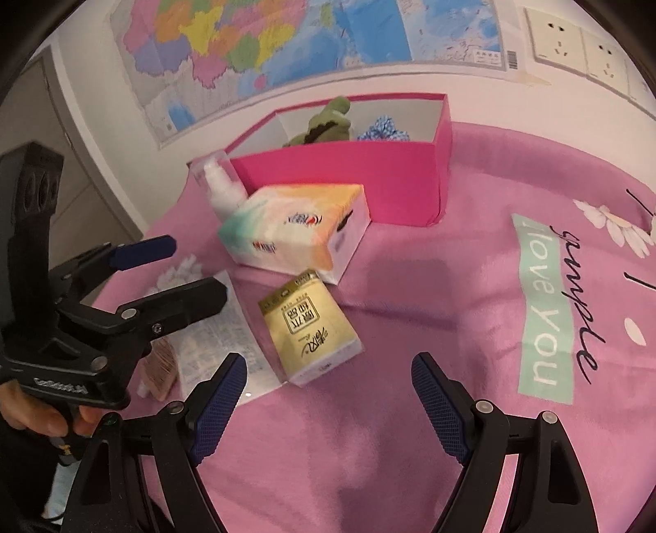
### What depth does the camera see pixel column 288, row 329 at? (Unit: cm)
approx. 17.1 cm

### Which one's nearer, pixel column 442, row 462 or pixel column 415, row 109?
pixel column 442, row 462

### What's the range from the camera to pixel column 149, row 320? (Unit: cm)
approx. 7.8 cm

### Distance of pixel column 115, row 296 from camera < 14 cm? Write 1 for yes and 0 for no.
0

